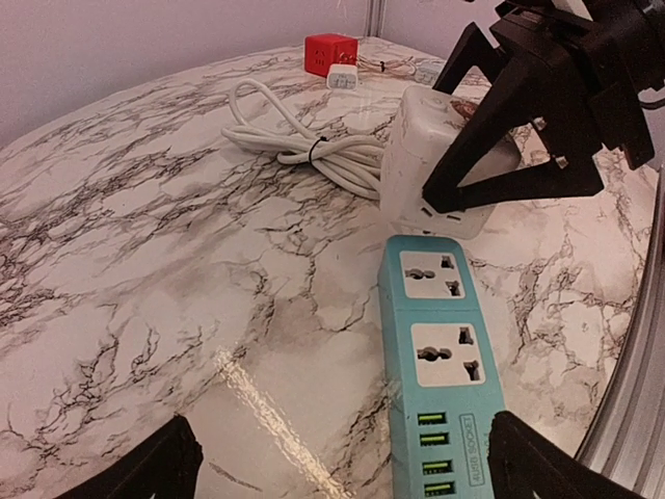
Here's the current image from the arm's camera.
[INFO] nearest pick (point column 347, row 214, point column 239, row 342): Point column 239, row 342.
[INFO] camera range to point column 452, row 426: 13.2 centimetres.
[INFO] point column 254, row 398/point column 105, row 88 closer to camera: Point column 254, row 398.
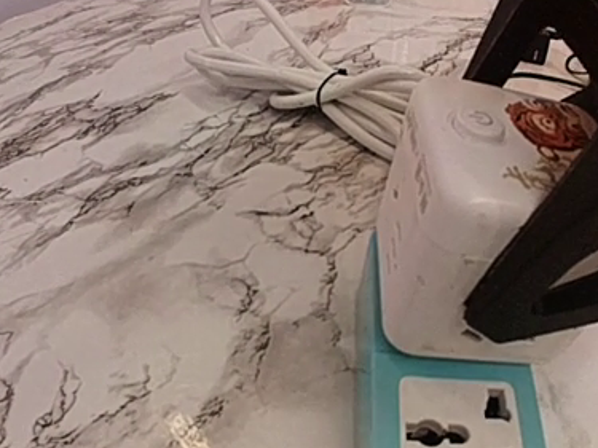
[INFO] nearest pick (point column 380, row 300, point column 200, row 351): Point column 380, row 300.
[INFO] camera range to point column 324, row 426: 16.4 centimetres.
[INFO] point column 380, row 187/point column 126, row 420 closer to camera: Point column 126, row 420.
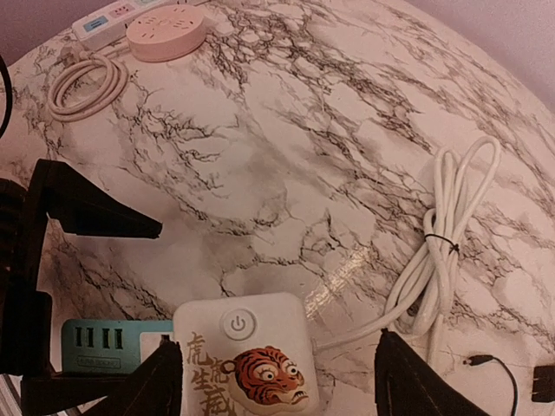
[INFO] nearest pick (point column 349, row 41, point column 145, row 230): Point column 145, row 230.
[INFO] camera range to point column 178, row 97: 28.6 centimetres.
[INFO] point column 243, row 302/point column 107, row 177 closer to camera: Point column 243, row 302.
